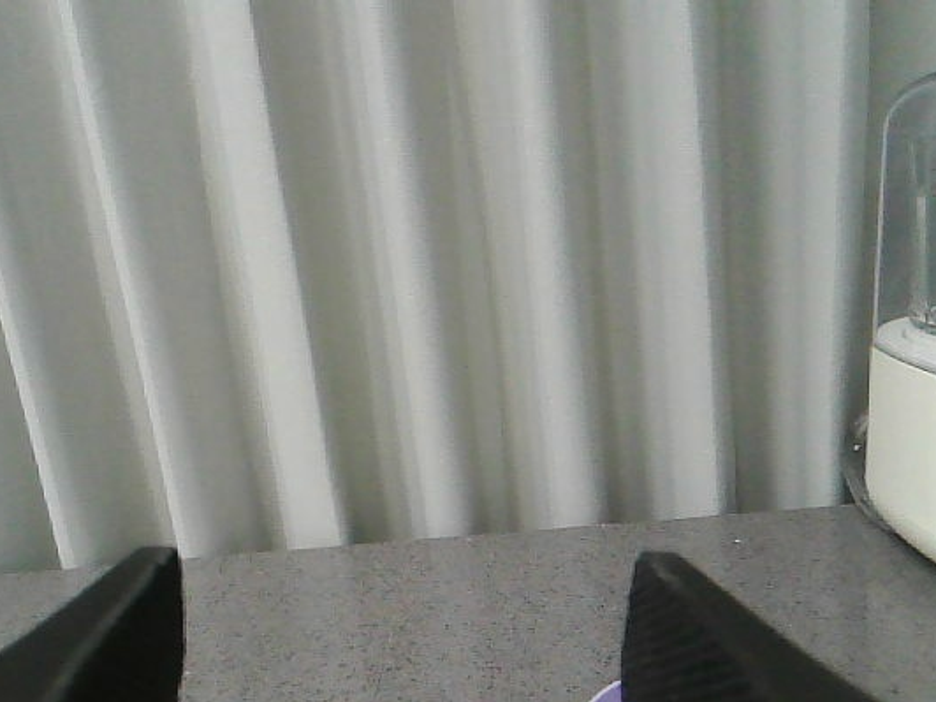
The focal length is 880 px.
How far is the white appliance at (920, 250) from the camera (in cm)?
65.4
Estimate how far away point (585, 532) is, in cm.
82.9
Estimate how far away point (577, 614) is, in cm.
68.9
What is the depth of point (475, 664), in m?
0.645
